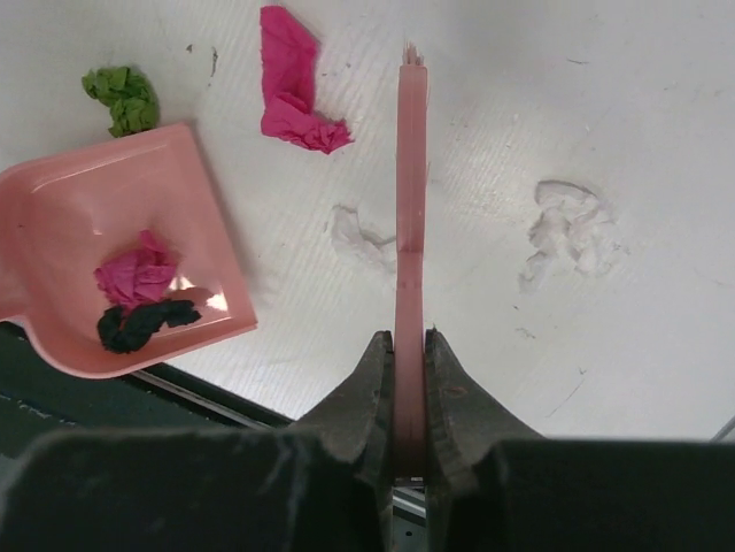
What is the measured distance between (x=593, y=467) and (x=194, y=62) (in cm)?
35.5

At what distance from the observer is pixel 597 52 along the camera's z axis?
0.300m

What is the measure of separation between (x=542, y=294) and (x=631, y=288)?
0.067 metres

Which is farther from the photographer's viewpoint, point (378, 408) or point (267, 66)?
point (267, 66)

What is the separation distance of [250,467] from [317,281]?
347mm

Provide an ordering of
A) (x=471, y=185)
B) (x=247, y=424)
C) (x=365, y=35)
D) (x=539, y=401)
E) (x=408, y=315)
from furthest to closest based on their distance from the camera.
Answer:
(x=247, y=424), (x=539, y=401), (x=471, y=185), (x=365, y=35), (x=408, y=315)

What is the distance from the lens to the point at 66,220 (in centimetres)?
34.7

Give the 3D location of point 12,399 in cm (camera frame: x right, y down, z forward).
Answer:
(-29.9, 10.5, 44.7)

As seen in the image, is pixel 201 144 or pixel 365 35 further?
pixel 201 144

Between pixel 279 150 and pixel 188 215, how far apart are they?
83mm

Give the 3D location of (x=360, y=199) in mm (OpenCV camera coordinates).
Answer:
(-4, -54, 352)

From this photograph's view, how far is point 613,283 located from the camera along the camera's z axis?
0.356 metres

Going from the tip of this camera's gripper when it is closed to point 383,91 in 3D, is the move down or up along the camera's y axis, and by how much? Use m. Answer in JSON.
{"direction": "up", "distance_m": 0.139}

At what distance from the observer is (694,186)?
32.4 cm

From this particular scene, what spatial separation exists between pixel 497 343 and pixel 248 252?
20.3 cm

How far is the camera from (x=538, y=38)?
30.1cm

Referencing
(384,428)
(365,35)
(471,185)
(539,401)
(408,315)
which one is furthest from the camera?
(539,401)

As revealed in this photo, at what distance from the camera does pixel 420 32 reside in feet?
1.008

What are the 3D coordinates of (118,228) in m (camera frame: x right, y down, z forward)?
(-0.171, -0.033, 0.361)

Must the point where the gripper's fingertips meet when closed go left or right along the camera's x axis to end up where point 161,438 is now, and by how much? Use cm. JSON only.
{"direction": "left", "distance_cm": 2.8}

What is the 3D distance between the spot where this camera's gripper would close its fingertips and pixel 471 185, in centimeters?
21.7

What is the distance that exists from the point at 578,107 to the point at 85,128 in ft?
1.080

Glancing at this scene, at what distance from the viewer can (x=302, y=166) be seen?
347 millimetres

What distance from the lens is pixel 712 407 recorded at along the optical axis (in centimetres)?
38.9

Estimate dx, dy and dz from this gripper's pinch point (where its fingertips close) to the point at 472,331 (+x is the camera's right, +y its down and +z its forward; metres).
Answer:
(0.070, 0.025, 0.234)

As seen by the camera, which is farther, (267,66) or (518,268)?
(518,268)

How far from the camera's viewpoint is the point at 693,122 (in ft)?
1.013
